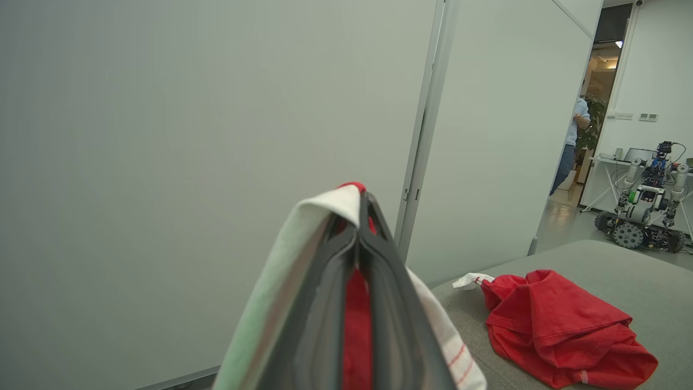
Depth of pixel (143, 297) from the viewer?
50.5 centimetres, roughly.
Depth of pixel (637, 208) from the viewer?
230.5 centimetres, roughly.
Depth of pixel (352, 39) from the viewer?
56.2 centimetres, roughly.
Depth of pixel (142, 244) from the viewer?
47.6 centimetres, roughly.
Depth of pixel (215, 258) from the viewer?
55.5 centimetres, roughly.
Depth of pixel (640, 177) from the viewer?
246.3 centimetres, roughly.
